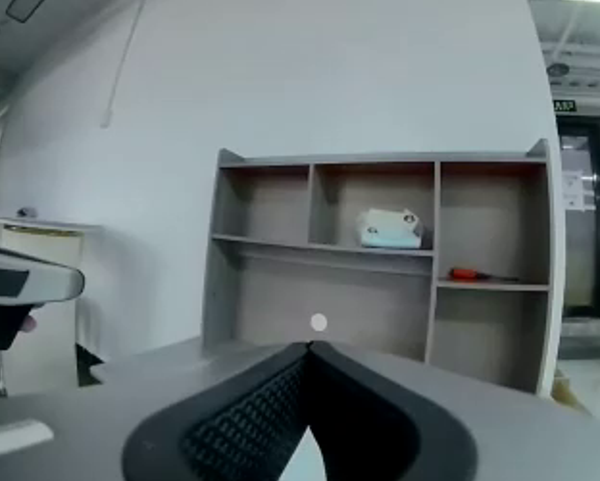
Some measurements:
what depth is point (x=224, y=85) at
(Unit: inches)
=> The depth is 39.6in.
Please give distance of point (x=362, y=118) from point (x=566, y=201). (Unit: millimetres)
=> My estimate is 3302mm.
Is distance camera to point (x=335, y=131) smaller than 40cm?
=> no
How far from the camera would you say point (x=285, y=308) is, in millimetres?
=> About 871mm.
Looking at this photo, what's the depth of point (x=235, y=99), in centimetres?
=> Looks like 97.9cm.
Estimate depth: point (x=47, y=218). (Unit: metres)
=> Roughly 1.593m from the viewpoint.
